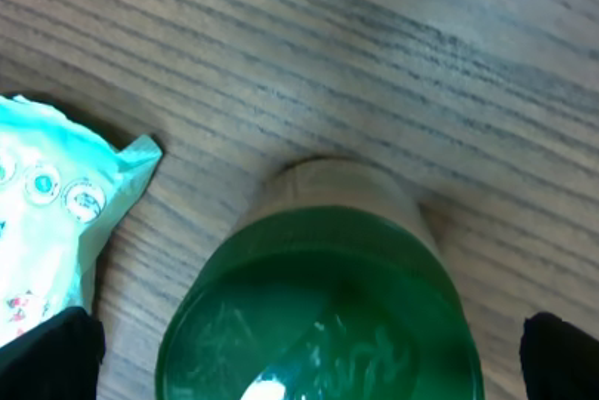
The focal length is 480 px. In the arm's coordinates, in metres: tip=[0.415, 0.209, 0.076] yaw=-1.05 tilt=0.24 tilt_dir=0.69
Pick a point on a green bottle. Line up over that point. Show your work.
Green bottle: pixel (317, 337)
Where the gripper would land: (320, 335)
Offset right in the image ≈ 0.000 m
Offset up in the image ≈ 0.002 m
Image right, in the arm's axes = (cos(yaw), sin(yaw)) = (cos(-1.05), sin(-1.05)) = (0.498, -0.867)
Image up, in the arm's axes = (-sin(yaw), cos(yaw)) = (0.867, 0.498)
Move = offset right × image right + offset up × image up = 0.000 × (0.498, -0.867) + 0.002 × (0.867, 0.498) = (0.002, 0.001) m
New position = tip + move = (0.415, 0.209) + (0.002, 0.001) = (0.417, 0.210) m
Distance to move = √(0.002² + 0.001²) = 0.002 m
Lined up already (within 0.02 m)? 0.002 < 0.02, so yes
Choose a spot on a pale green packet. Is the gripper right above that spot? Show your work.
Pale green packet: pixel (21, 196)
Where the gripper would land: (320, 335)
Offset right in the image ≈ -0.100 m
Offset up in the image ≈ 0.011 m
Image right, in the arm's axes = (cos(yaw), sin(yaw)) = (cos(-1.05), sin(-1.05)) = (0.498, -0.867)
Image up, in the arm's axes = (-sin(yaw), cos(yaw)) = (0.867, 0.498)
Move = offset right × image right + offset up × image up = -0.100 × (0.498, -0.867) + 0.011 × (0.867, 0.498) = (-0.040, 0.092) m
New position = tip + move = (0.415, 0.209) + (-0.040, 0.092) = (0.375, 0.301) m
Distance to move = √((-0.040)² + 0.092²) = 0.100 m
Lined up (within 0.02 m)? 0.100 ≥ 0.02, so no
